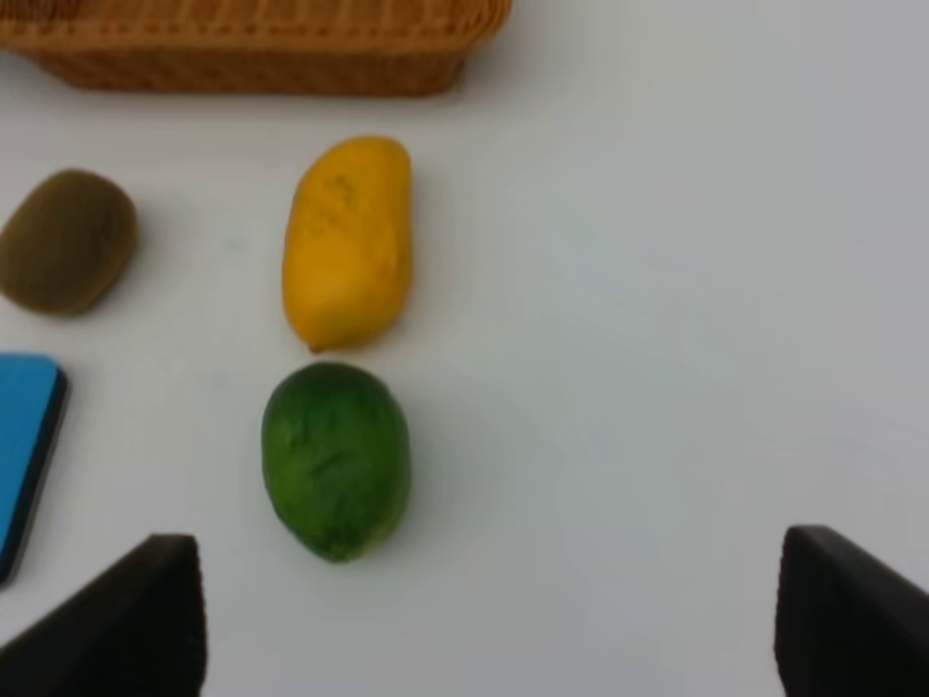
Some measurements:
Are my finger tips less than 50 cm off from the tan basket located at column 292, row 47? Return a boolean.

true

Are my finger tips less than 10 cm off from the kiwi located at column 68, row 238? Return a boolean.

false

Are my finger tips less than 9 cm off from the green fruit located at column 334, row 431? Return a boolean.

false

